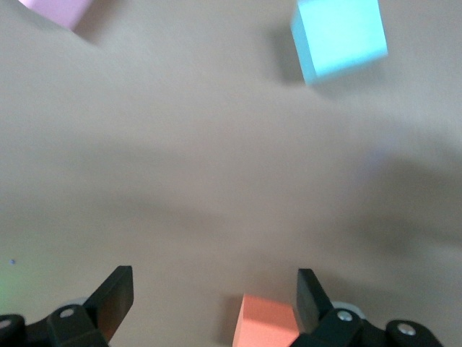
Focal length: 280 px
hand lateral shift for the light blue block at (339, 35) - 9.8 centimeters to the right
Own-frame vertical end effector shift toward the pale pink block at (267, 323) - Down
gripper advance to level with the pale pink block at (267, 323) - 11.0 centimeters
lateral correction for the pale pink block at (267, 323) - Right
the light blue block at (339, 35) camera range - 22.9 centimeters
